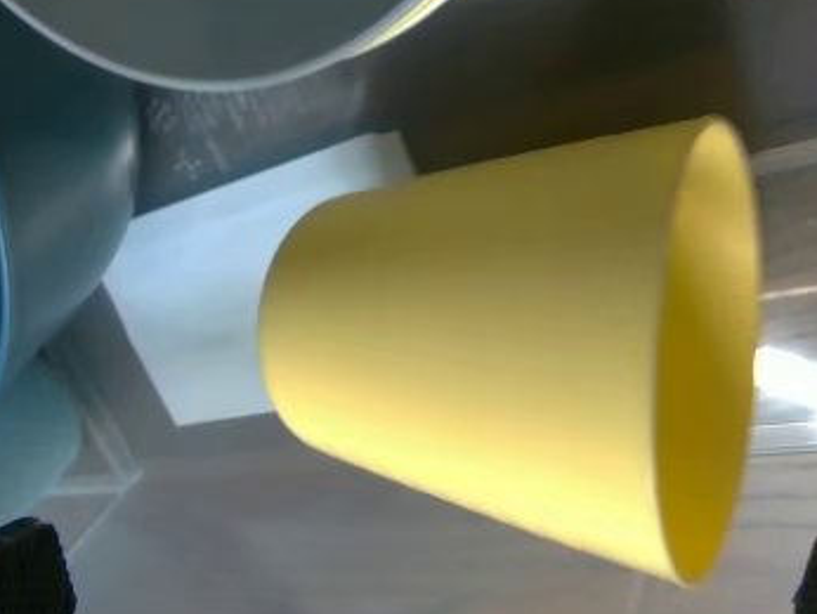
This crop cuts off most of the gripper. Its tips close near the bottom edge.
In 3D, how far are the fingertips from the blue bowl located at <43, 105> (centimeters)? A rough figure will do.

Approx. 12 cm

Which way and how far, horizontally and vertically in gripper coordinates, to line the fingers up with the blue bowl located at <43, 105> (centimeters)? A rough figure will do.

Left 7 cm; up 5 cm

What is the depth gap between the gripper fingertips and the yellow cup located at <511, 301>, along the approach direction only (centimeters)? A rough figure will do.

Approx. 3 cm

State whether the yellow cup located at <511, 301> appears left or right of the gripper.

Right

